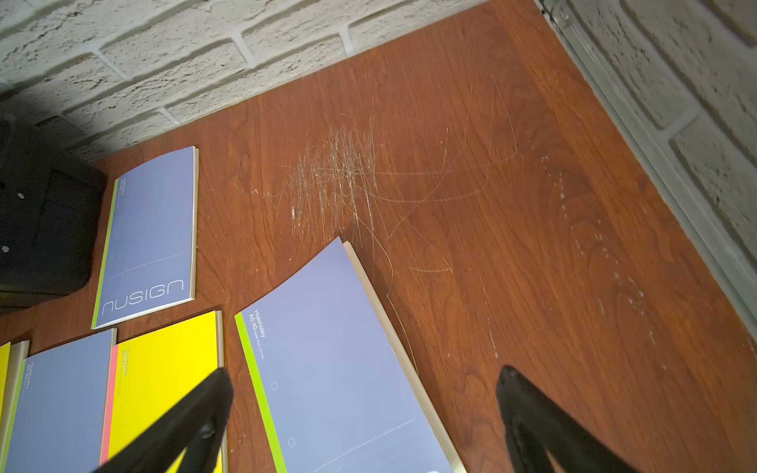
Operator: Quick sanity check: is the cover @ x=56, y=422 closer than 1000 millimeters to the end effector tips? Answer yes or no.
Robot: Yes
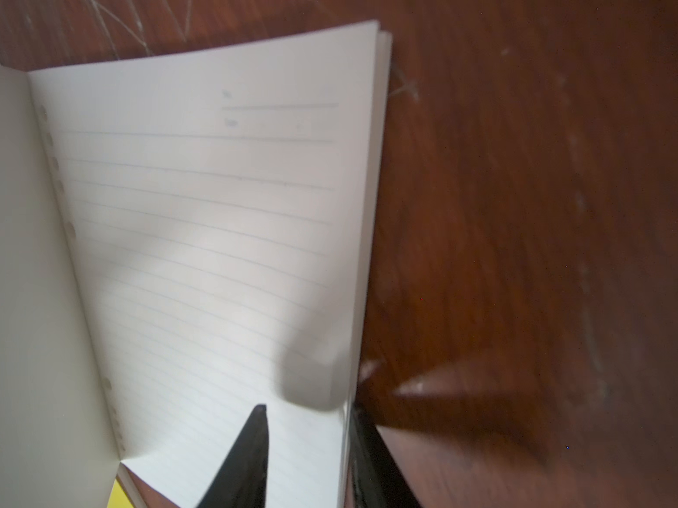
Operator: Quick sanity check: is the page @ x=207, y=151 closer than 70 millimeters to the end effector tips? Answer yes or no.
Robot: No
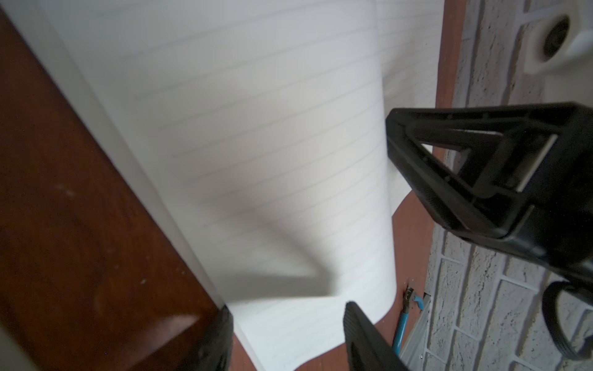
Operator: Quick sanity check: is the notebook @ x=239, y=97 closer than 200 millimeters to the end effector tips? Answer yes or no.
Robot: Yes
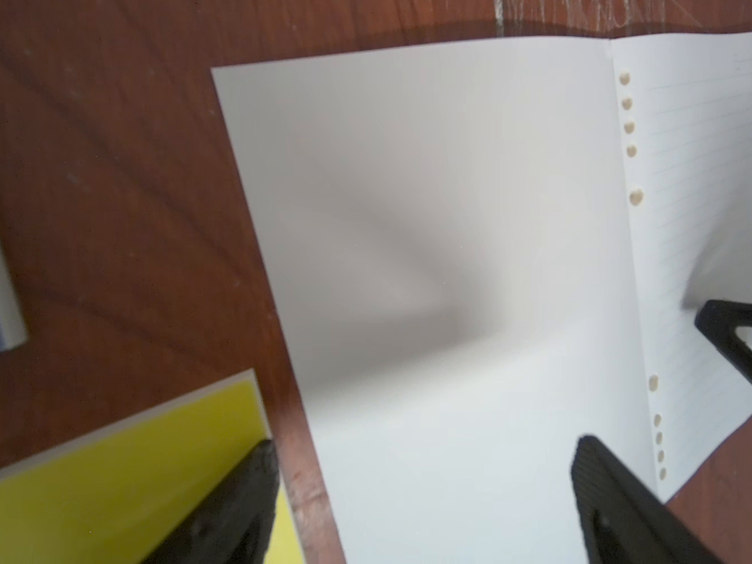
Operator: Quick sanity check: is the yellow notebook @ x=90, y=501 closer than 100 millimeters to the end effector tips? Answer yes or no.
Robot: Yes
